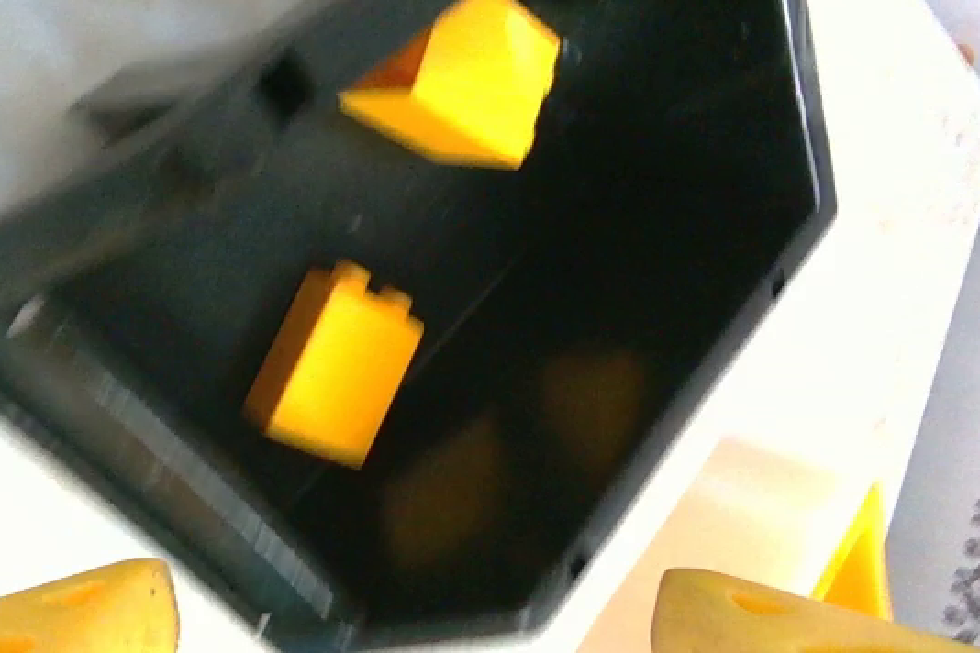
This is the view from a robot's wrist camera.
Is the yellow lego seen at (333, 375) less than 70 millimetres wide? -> Yes.
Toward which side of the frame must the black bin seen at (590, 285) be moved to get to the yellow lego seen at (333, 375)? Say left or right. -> Left.
